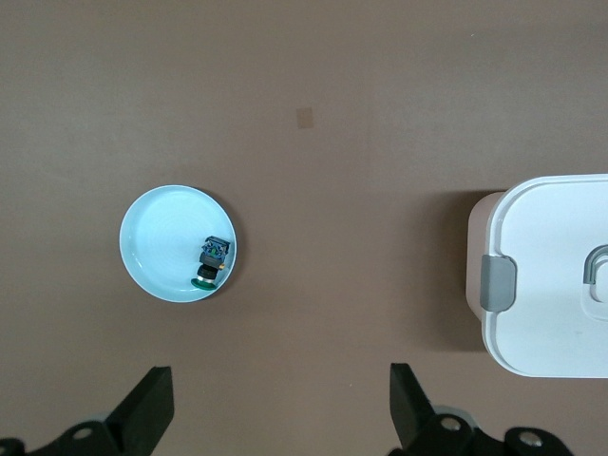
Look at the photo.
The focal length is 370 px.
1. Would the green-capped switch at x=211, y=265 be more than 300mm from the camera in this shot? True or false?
True.
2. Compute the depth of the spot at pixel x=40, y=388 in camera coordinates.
638mm.
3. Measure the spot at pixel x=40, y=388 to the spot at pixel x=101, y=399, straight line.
109mm.
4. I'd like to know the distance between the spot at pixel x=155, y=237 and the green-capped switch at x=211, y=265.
110mm.
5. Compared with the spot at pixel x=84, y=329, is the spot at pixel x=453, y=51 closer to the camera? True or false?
True.
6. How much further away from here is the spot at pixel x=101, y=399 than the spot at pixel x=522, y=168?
92mm.
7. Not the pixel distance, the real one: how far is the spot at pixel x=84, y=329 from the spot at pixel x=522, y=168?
747mm.
